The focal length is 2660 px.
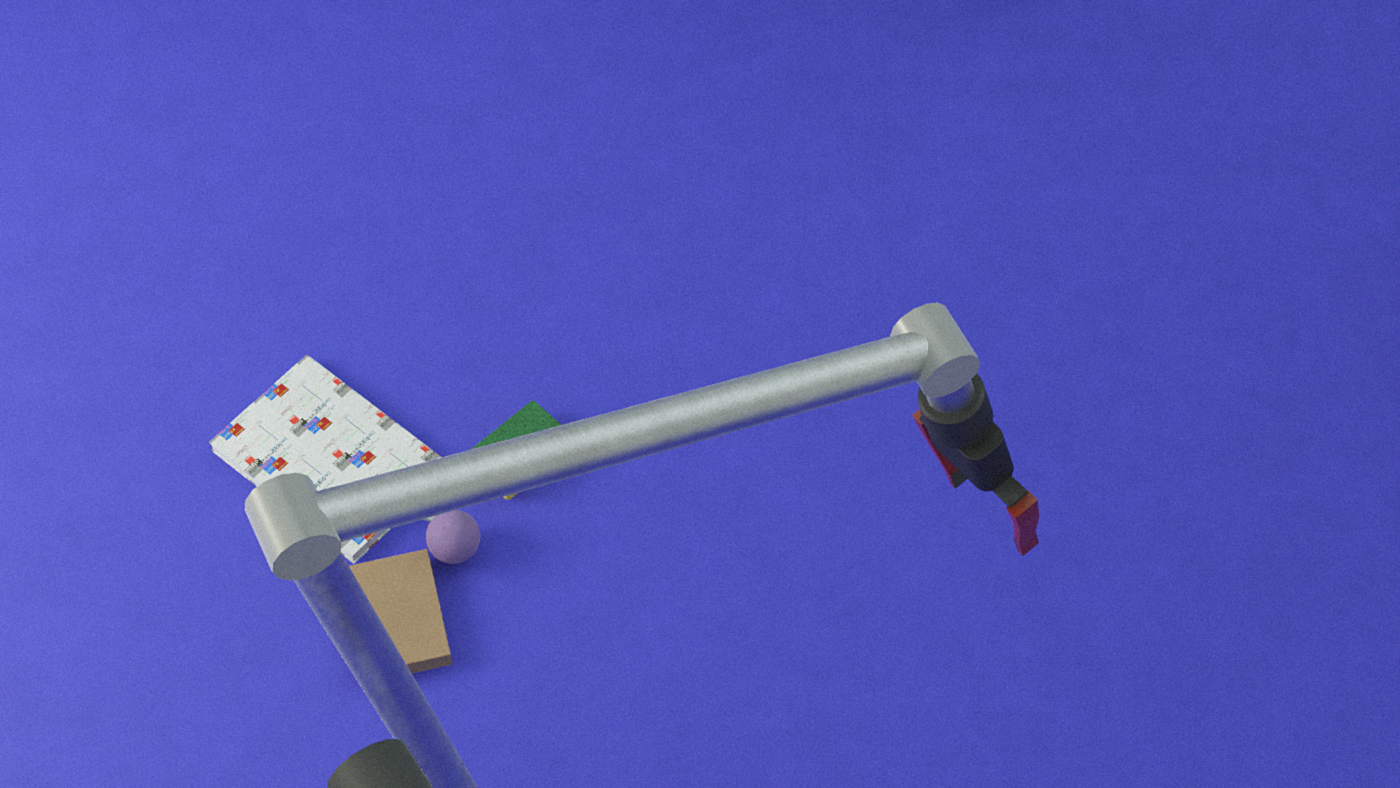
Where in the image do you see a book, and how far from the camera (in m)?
[318,437], 2.869 m

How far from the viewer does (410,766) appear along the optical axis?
2.046 m

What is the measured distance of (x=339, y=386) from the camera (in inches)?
114.35

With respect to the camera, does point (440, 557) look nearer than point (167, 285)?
Yes

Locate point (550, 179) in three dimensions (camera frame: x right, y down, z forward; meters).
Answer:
(-0.173, -0.248, 3.075)

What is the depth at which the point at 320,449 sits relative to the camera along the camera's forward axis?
2.861 m

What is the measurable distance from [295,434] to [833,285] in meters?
0.620

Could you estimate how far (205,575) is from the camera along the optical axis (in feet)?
9.182

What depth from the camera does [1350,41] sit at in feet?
10.392

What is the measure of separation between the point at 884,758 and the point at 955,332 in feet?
2.179

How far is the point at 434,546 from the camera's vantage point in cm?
276.6

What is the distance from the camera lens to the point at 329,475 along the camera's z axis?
284.3 centimetres

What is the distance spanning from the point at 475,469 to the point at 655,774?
0.790 meters

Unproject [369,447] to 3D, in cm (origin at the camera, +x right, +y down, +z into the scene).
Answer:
(-35.5, 5.7, 286.1)

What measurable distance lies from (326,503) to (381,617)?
85.2 centimetres

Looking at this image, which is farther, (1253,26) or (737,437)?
(1253,26)

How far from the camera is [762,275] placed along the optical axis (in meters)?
2.996

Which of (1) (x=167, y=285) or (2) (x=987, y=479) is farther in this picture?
(1) (x=167, y=285)
